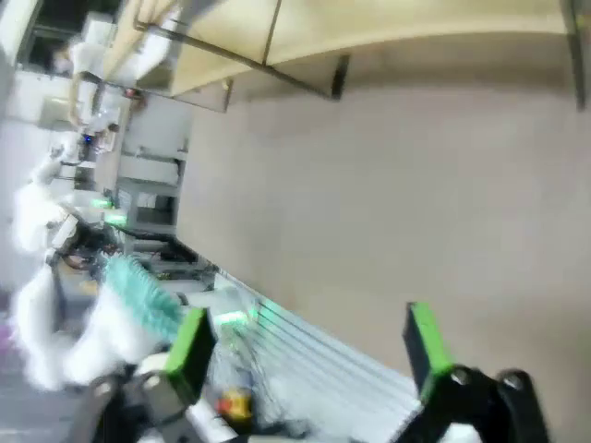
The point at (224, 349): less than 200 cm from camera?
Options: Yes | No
Yes
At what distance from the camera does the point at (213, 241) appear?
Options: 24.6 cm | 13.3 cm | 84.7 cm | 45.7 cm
84.7 cm
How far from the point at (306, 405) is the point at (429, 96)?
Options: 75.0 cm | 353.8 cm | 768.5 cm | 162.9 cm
75.0 cm
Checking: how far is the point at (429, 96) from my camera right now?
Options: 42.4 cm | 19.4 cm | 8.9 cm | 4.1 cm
42.4 cm
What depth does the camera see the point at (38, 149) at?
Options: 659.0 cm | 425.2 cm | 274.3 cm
425.2 cm
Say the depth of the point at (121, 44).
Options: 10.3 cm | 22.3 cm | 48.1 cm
48.1 cm
